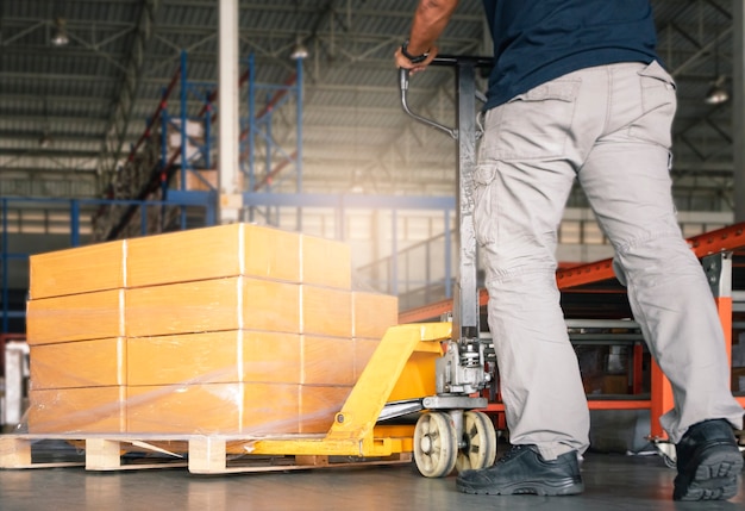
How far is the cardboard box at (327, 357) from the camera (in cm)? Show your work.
Opposite edges: (300, 361), (354, 361)
Real size ≈ 22.1 cm
Size in the image = 354 - 300 = 54 px
Focal length ≈ 1010 px
Distance from the camera = focal length · real size / size in the image = 1010 · 22.1 / 54 = 413.4 cm
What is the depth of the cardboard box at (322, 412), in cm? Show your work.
Opposite edges: (299, 392), (350, 392)
Real size ≈ 20.8 cm
Size in the image = 350 - 299 = 51 px
Distance from the camera = focal length · real size / size in the image = 1010 · 20.8 / 51 = 411.9 cm
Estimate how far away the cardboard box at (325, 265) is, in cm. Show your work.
Opposite edges: (325, 239), (325, 286)
Real size ≈ 19.7 cm
Size in the image = 286 - 239 = 47 px
Distance from the camera = focal length · real size / size in the image = 1010 · 19.7 / 47 = 423.3 cm
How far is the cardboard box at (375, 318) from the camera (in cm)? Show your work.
Opposite edges: (375, 293), (375, 338)
Real size ≈ 20.3 cm
Size in the image = 338 - 293 = 45 px
Distance from the camera = focal length · real size / size in the image = 1010 · 20.3 / 45 = 455.6 cm
